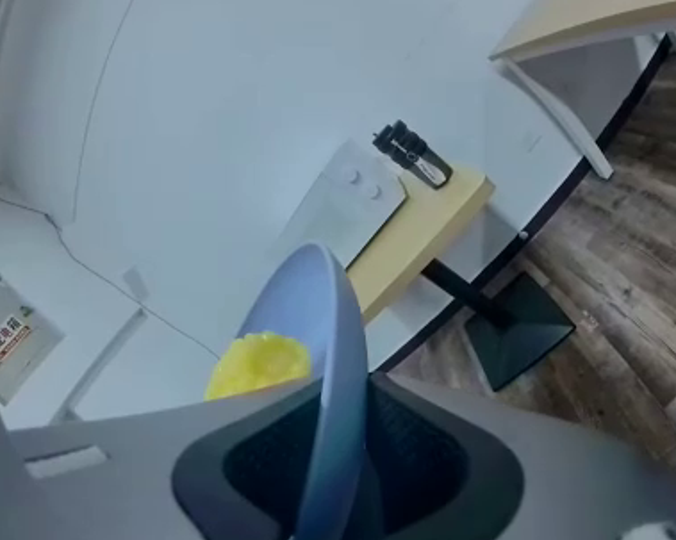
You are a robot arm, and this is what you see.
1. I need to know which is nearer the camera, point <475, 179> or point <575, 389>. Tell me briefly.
point <475, 179>
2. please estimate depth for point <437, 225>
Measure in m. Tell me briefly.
Approximately 0.530 m.
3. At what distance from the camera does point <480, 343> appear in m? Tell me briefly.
Point <480, 343> sits about 1.105 m away.
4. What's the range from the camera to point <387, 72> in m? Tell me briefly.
Looks like 0.820 m.
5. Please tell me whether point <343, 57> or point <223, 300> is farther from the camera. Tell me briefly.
Point <223, 300>, it's more distant.
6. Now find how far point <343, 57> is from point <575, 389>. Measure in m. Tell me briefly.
It's about 1.399 m.
